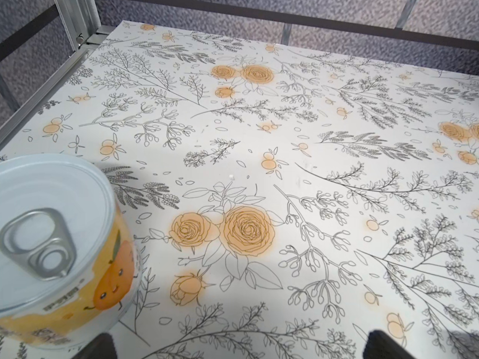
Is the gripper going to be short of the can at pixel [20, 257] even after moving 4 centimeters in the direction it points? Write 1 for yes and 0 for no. 0
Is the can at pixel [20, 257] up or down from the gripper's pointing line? up
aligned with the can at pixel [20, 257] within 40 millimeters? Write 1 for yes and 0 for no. 0
